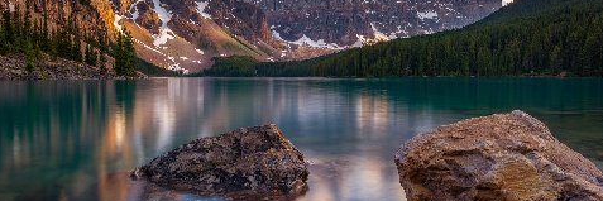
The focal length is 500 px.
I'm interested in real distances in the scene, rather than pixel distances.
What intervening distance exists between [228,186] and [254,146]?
87.3 inches

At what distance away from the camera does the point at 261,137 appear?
18.9 m

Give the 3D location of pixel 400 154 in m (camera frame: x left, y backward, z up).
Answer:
(-2.42, -12.46, -1.34)

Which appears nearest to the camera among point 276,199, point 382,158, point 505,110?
point 276,199

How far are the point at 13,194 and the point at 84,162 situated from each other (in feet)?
19.6

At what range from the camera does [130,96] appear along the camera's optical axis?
73393 mm

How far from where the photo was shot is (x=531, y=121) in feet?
41.7

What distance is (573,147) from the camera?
28.1 meters

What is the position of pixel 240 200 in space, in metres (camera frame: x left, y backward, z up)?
(1.92, -15.66, -3.15)

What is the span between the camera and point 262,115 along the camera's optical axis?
1867 inches

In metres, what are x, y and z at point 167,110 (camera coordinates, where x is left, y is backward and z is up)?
(14.26, -52.14, -1.08)

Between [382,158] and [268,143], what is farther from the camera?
[382,158]

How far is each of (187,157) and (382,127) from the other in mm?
23275

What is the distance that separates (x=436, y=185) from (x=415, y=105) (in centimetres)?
5012

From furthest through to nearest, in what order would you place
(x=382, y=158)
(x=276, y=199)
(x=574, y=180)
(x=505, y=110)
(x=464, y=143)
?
1. (x=505, y=110)
2. (x=382, y=158)
3. (x=276, y=199)
4. (x=464, y=143)
5. (x=574, y=180)

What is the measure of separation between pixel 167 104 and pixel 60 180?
45236mm

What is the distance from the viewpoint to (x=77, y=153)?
23499 millimetres

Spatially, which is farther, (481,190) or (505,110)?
(505,110)

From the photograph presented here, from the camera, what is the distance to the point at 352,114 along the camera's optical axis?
50317 mm

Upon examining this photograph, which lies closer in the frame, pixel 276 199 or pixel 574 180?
pixel 574 180

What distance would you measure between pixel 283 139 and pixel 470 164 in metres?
9.85

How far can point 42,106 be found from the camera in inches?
1934

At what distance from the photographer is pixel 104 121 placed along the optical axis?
38149 mm
